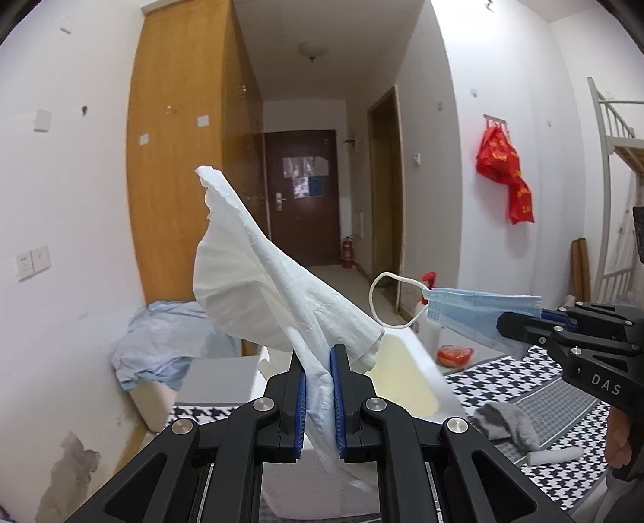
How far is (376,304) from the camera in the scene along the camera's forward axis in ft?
8.43

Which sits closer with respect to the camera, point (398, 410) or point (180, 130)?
point (398, 410)

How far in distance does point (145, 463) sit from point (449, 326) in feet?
0.64

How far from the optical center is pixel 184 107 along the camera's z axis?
3.625 feet

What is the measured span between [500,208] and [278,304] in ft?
5.57

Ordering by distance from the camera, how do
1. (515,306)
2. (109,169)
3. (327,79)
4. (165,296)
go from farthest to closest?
(327,79), (165,296), (109,169), (515,306)

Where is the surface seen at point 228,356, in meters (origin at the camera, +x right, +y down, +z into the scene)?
(-0.470, 0.467, 1.209)

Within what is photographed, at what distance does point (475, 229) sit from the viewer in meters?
1.35

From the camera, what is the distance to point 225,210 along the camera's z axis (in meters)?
0.10

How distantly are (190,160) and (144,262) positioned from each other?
62.4 centimetres

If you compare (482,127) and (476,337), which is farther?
(482,127)

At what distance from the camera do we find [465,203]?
1312mm

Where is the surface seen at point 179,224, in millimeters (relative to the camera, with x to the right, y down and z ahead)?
(-750, -207, 1259)

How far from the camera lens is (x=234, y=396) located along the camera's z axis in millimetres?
411

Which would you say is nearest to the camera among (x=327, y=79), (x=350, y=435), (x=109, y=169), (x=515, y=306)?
(x=350, y=435)

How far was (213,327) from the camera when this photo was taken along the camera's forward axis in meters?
1.16

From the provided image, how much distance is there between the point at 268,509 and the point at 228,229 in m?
0.31

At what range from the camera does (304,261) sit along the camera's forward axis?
4.01m

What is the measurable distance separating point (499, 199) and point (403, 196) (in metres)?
0.87

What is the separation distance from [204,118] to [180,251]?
723 mm

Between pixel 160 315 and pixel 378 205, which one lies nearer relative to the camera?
pixel 160 315

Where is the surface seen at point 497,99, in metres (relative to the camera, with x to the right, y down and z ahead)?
(1.105, -1.058, 1.173)

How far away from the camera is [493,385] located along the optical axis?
0.38m
